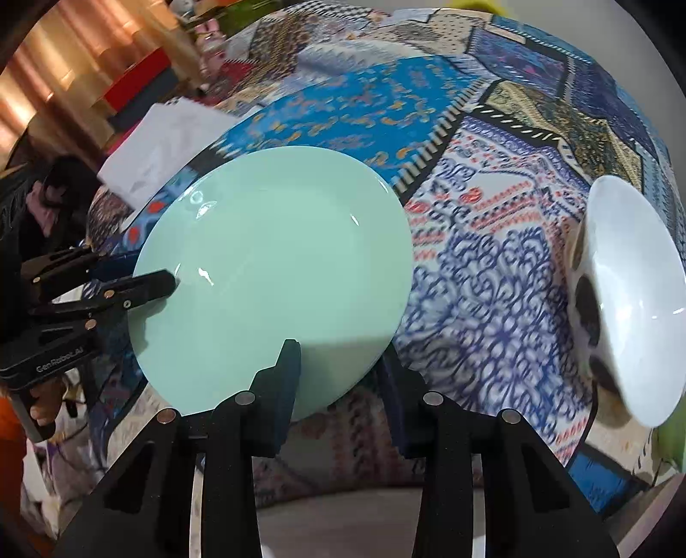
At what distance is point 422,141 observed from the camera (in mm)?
174

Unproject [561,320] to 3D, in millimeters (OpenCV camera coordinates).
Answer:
(118, 18, 100)

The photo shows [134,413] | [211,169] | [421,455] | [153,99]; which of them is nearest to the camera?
[421,455]

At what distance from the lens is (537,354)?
0.317 ft

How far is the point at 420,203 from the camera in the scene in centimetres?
15.6

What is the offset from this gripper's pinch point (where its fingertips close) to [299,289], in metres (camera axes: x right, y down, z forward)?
(-0.019, -0.035, 0.004)

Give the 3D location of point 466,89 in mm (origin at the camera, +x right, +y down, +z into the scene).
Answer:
(129, -192, 184)

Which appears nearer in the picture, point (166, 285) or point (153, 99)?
point (166, 285)

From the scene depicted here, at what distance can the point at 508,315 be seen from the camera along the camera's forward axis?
108mm

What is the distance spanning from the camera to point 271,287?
138 mm

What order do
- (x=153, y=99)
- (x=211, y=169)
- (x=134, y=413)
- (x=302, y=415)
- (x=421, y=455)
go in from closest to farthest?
(x=421, y=455), (x=302, y=415), (x=134, y=413), (x=211, y=169), (x=153, y=99)

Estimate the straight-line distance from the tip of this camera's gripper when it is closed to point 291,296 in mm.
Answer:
39

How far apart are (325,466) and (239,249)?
127 millimetres

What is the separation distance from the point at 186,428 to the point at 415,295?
0.390 ft

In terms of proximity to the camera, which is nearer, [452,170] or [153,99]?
[452,170]

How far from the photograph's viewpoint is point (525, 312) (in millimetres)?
106

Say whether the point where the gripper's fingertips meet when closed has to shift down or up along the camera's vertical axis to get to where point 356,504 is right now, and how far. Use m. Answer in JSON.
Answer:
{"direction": "down", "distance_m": 0.043}

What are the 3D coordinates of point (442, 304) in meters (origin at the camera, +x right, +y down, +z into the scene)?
(0.054, 0.009, 0.126)

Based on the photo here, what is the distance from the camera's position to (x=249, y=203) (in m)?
0.159

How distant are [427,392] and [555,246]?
118mm

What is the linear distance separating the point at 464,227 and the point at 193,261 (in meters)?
0.171

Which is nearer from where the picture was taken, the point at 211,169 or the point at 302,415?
the point at 302,415

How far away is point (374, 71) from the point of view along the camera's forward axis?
204mm

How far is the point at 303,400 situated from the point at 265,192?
0.124 meters

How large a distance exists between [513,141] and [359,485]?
0.247 metres

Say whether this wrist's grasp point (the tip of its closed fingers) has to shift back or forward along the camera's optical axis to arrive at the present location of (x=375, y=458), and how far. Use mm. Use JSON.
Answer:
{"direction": "back", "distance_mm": 32}

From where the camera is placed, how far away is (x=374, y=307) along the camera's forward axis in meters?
0.118
